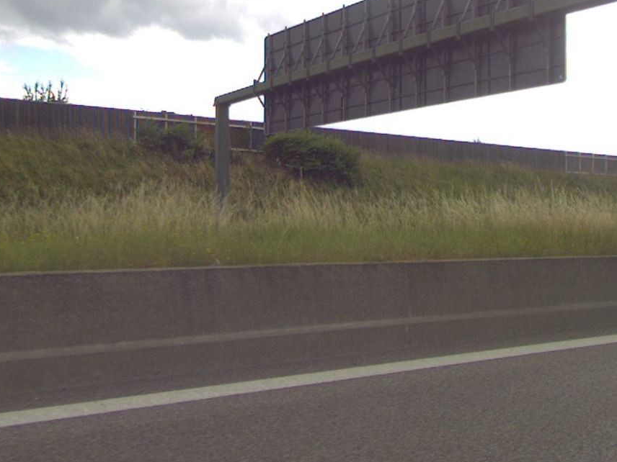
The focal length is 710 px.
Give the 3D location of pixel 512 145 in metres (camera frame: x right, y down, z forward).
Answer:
(16.71, -6.98, 63.05)

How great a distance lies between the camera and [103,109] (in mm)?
39169

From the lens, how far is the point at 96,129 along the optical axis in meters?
37.8

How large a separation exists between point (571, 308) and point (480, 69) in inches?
561

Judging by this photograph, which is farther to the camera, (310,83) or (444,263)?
(310,83)

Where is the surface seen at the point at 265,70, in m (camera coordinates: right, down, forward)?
(-1.96, -6.90, 31.55)

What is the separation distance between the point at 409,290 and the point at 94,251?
12.1ft

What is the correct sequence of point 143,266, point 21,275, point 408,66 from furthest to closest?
point 408,66 > point 143,266 > point 21,275

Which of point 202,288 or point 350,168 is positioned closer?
point 202,288

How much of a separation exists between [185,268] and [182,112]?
3728 centimetres

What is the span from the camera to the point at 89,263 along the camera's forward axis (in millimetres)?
5976

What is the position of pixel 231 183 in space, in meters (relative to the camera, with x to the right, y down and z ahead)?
(-4.30, -2.53, 38.60)

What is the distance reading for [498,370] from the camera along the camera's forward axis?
6.92m

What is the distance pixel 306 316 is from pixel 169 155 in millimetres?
33486

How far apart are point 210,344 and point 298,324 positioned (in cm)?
104

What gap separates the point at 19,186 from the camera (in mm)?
30991

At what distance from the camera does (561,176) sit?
6312 cm

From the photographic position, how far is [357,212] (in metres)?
10.8

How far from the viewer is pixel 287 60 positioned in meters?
30.3

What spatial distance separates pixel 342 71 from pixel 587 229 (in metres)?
17.6

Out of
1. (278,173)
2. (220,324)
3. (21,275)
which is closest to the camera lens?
(21,275)

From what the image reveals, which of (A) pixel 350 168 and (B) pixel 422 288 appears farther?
(A) pixel 350 168

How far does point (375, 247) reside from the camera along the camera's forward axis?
8793 mm
